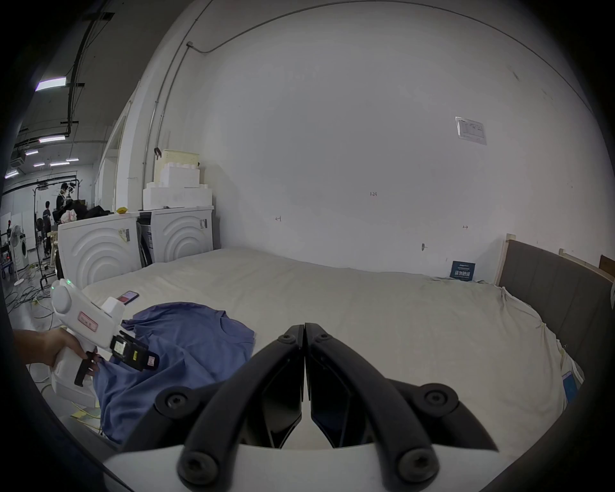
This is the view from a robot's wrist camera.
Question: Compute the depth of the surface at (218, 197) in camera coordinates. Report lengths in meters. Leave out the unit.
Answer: 1.5

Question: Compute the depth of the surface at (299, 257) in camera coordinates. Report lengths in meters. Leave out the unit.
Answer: 1.3

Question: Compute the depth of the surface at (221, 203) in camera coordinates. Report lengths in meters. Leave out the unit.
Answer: 1.5

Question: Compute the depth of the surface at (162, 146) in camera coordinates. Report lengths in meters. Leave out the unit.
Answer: 1.4

